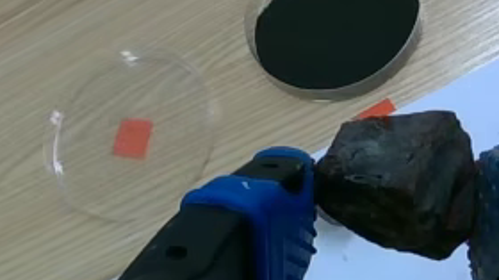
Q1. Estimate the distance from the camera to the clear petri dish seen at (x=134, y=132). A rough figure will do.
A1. Roughly 36 cm.

